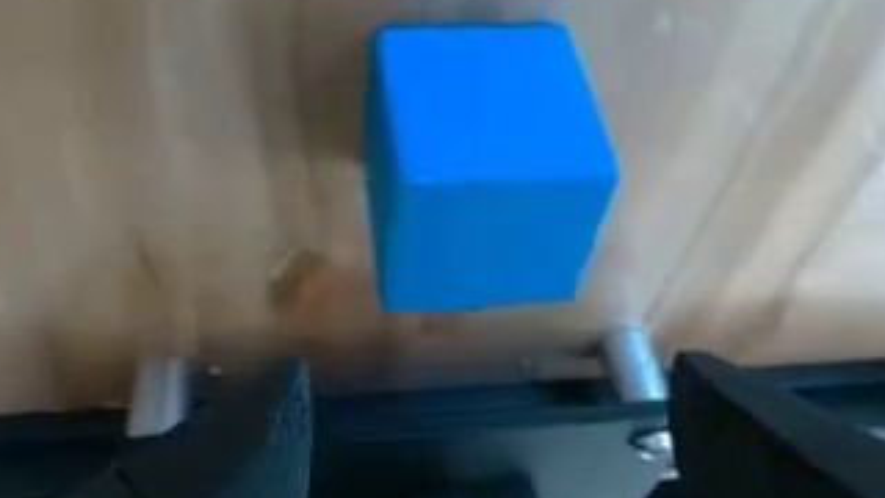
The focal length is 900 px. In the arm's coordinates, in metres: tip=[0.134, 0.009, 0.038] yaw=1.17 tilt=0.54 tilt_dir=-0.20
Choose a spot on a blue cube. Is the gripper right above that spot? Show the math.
Blue cube: at (479, 161)
Spot straight below the gripper: (476, 252)
Gap right in the image: about 0.000 m
Gap up in the image: about 0.014 m
Image right, in the arm's axes = (cos(yaw), sin(yaw)) = (cos(1.17), sin(1.17)) = (0.390, 0.921)
Image up, in the arm's axes = (-sin(yaw), cos(yaw)) = (-0.921, 0.390)
Move = gap right * image right + gap up * image up = 0.000 * (0.390, 0.921) + 0.014 * (-0.921, 0.390) = (-0.013, 0.005) m
Target = tip + move = (0.134, 0.009) + (-0.013, 0.005) = (0.121, 0.014) m
Distance to move = sqrt((-0.013)^2 + 0.005^2) = 0.014 m
Lined up (within 0.02 m)? 0.014 < 0.02, so yes
